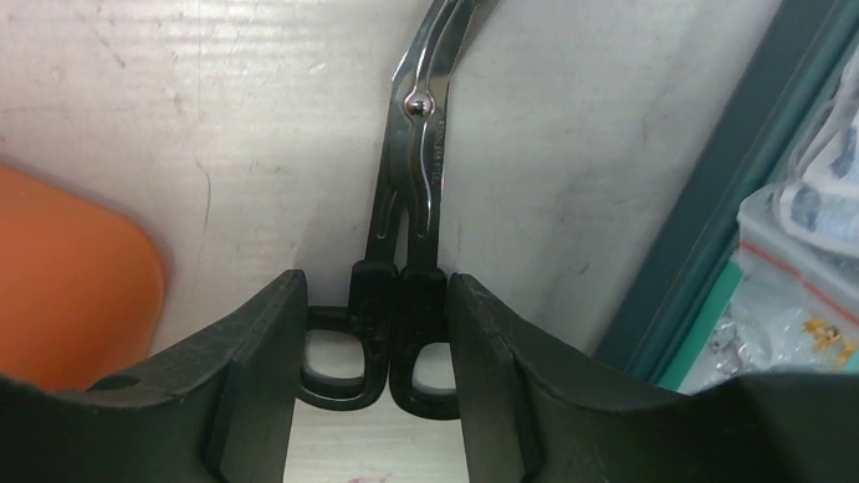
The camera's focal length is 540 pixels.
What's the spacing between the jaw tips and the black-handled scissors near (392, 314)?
approx 1.0cm
